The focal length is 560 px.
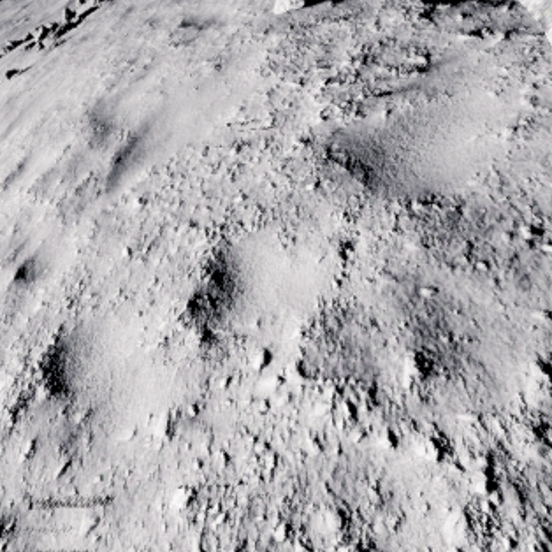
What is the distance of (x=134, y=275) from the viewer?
3644mm

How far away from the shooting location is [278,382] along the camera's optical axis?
103 inches

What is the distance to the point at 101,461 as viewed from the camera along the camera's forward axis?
275cm

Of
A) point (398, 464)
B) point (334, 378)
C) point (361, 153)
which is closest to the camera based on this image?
point (398, 464)

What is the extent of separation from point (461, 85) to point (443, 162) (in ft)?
2.54

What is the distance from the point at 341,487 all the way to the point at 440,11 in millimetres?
3787

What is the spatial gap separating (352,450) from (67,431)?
4.99 ft

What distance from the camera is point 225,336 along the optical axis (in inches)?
115

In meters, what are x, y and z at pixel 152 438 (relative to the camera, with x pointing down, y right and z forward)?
(0.72, -0.58, 2.71)

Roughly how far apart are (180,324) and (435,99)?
6.78 ft

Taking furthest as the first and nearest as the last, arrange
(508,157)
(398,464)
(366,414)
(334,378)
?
(508,157), (334,378), (366,414), (398,464)

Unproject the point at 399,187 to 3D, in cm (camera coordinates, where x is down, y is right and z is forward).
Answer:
(-49, 65, 309)

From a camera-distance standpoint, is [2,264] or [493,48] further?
[2,264]

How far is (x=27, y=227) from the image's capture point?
16.1 ft

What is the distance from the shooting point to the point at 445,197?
2.91 metres

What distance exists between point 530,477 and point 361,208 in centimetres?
151

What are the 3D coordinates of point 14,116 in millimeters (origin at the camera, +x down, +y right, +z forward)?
(-2528, -4193, 8275)

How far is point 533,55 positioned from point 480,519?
2.72 m

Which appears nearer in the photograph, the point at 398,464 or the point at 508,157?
the point at 398,464

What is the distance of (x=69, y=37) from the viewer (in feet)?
37.6

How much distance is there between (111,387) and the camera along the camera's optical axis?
3044 mm

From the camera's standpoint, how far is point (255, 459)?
7.91 ft
